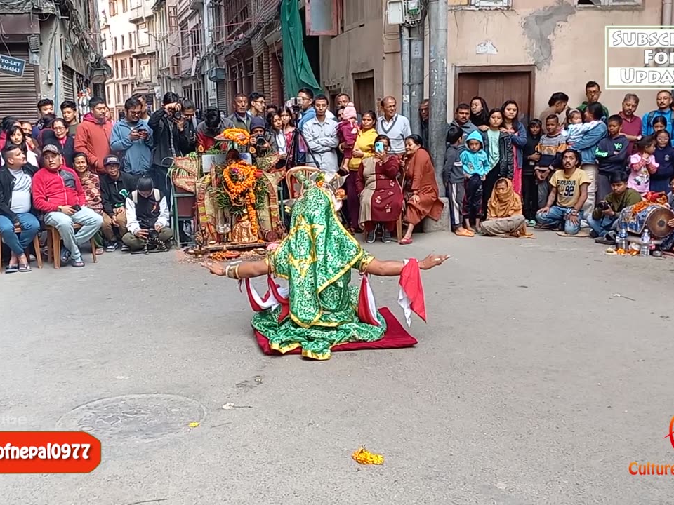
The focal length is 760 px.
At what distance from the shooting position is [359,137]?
9.96 m

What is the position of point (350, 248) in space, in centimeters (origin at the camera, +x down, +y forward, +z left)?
(-3, 535, -9)

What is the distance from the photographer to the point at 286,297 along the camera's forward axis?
554 centimetres

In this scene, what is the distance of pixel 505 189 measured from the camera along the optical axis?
994 centimetres

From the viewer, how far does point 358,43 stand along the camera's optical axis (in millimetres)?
13401

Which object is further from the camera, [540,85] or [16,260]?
[540,85]

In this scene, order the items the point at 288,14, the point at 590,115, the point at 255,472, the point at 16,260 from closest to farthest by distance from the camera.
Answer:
the point at 255,472
the point at 16,260
the point at 590,115
the point at 288,14

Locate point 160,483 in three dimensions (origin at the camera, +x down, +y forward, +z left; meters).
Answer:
(1.04, 3.41, 0.79)

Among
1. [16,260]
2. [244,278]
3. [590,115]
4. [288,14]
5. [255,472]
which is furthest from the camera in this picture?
[288,14]

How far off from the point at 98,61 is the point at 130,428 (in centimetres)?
2467

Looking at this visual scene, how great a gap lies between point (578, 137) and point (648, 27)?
274cm

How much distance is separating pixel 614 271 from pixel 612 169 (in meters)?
2.46

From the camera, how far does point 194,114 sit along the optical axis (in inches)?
404

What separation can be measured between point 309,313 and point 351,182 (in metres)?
4.86

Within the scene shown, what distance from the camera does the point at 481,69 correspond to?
11.5 meters

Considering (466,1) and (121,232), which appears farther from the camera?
(466,1)

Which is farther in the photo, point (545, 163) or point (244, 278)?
point (545, 163)

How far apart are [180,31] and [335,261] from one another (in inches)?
1663

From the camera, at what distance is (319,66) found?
1676cm

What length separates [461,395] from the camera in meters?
4.43

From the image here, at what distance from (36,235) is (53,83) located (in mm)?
7884

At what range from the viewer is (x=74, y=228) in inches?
342

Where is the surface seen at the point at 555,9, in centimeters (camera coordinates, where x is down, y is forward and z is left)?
(-362, 1148, -325)
